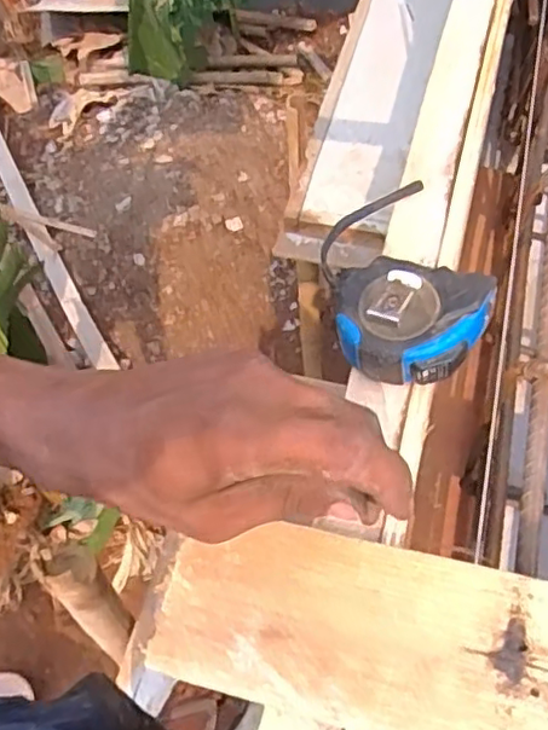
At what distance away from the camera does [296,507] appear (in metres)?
0.271

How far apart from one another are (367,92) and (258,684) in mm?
1792

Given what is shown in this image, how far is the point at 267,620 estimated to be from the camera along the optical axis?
331 millimetres

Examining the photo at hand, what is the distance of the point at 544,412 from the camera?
41.8 cm

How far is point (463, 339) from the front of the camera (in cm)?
36.6

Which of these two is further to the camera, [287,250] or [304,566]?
[287,250]

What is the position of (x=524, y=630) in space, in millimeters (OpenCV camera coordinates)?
(108, 113, 307)

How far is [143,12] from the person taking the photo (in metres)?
2.284

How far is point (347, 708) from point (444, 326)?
7.10 inches

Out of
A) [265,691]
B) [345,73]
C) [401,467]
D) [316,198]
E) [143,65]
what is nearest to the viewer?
[401,467]

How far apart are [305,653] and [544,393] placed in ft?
0.688

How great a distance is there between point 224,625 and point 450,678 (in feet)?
0.331

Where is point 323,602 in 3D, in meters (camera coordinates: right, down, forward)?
(0.023, 0.107, 0.331)

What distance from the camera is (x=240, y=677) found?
321 mm

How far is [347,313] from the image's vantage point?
0.375 meters

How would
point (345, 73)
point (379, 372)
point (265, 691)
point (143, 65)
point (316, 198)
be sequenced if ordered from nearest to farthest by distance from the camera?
point (265, 691)
point (379, 372)
point (316, 198)
point (345, 73)
point (143, 65)

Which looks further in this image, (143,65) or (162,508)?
(143,65)

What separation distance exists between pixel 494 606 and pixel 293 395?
0.464 feet

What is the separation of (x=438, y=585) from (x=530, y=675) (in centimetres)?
5.1

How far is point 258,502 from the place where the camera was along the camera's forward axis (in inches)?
10.56

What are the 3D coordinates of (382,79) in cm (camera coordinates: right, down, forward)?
(29.7, -78.0, 188.2)

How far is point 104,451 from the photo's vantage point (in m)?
0.265

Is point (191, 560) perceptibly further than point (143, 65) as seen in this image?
No
